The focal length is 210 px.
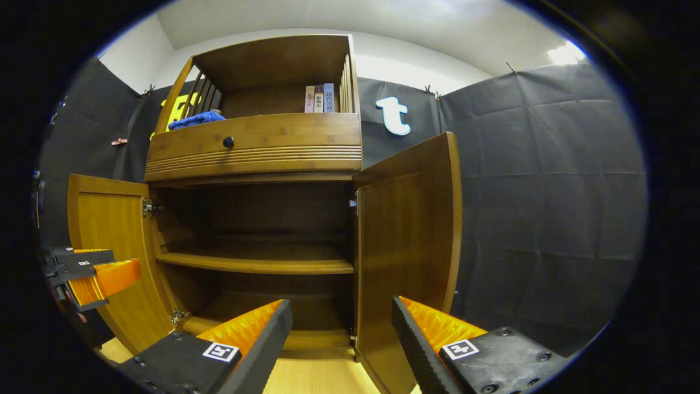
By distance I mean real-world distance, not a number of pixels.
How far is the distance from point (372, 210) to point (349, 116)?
0.253 metres

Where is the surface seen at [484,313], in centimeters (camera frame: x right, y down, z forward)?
(73.0, 68.1, 76.7)

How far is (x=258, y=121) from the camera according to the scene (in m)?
0.402

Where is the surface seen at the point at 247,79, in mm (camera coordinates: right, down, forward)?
(-426, -579, 672)

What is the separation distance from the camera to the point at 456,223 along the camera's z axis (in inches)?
6.15

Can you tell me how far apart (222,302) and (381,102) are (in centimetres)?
138.3

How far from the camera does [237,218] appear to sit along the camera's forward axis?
0.719m

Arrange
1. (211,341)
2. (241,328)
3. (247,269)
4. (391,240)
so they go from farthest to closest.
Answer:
(247,269), (391,240), (241,328), (211,341)

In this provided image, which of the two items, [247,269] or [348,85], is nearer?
[247,269]

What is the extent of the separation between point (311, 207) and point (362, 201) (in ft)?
1.366

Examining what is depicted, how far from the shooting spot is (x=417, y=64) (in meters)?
1.266

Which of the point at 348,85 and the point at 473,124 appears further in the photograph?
the point at 473,124

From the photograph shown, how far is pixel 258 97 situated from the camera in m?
0.762

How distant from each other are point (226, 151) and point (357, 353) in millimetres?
654

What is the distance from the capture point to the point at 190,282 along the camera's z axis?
0.492 meters

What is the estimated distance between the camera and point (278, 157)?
401 millimetres

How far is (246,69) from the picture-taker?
602 millimetres

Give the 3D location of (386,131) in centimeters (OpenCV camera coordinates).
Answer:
(20.3, -41.0, 109.1)

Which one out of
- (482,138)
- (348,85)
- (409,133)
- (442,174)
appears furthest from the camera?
(409,133)

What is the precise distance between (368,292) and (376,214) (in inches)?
7.08

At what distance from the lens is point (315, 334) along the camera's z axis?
498 mm

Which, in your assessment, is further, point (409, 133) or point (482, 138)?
point (409, 133)

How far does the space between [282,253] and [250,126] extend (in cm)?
39.3
